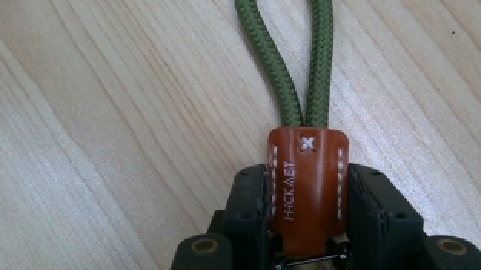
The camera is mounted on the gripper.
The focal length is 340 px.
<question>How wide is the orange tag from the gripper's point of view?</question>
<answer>Looks like 2.0 cm.</answer>
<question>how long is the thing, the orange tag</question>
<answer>It's 3.2 cm long.</answer>
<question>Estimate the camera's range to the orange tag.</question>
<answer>It's roughly 8.4 cm from the lens.</answer>
